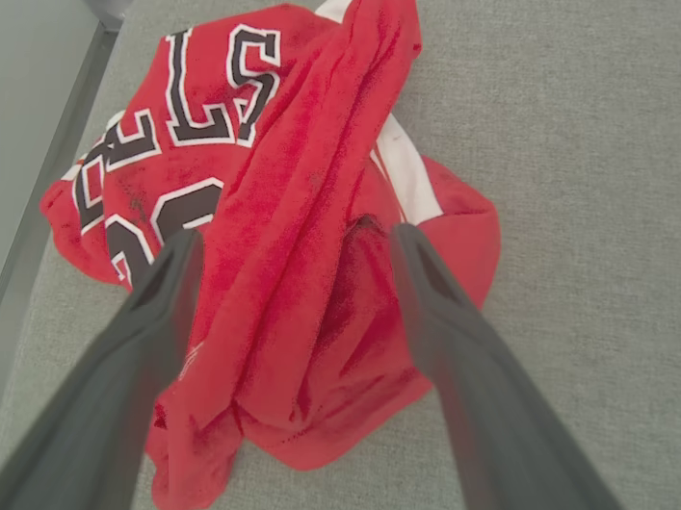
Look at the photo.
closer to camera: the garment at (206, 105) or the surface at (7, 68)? the garment at (206, 105)
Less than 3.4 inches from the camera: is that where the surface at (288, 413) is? no
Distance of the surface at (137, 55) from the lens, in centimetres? 29.4 centimetres
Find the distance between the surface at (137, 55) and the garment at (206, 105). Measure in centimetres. 14.2 centimetres
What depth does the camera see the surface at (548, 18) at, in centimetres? 26.2 centimetres
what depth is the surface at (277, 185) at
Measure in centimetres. 18.2 centimetres
